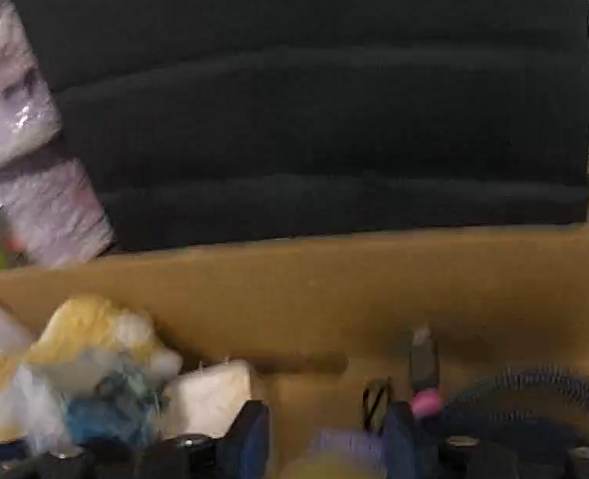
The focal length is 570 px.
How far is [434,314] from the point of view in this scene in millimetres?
220

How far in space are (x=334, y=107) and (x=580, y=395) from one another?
0.499 ft

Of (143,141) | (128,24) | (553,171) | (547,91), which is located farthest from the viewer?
(143,141)

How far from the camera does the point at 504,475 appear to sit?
0.079 m

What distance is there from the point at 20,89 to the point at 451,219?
0.780 feet

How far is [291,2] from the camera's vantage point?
0.208 meters

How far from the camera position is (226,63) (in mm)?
236

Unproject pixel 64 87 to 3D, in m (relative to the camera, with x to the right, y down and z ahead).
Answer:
(-0.117, -0.078, 0.270)

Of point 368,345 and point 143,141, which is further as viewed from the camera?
point 143,141

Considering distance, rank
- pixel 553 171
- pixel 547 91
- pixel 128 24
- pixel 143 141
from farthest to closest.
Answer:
1. pixel 143 141
2. pixel 128 24
3. pixel 553 171
4. pixel 547 91

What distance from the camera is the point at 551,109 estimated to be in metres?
0.195

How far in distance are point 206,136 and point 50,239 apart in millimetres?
163

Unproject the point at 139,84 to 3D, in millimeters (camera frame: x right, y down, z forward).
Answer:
(-73, -73, 257)

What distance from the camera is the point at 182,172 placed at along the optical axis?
0.285 m

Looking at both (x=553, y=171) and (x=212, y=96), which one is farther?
(x=212, y=96)

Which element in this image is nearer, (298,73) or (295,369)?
(298,73)

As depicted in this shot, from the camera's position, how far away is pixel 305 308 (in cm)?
23.0

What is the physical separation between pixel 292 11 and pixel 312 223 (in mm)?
104

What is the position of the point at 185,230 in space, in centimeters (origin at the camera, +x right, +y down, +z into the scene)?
(-5.8, -0.5, 30.8)

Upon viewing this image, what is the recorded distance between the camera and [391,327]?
0.229 m

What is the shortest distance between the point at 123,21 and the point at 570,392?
24.4 cm

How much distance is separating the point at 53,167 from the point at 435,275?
0.805 feet

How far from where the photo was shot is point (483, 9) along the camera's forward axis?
18.1 cm
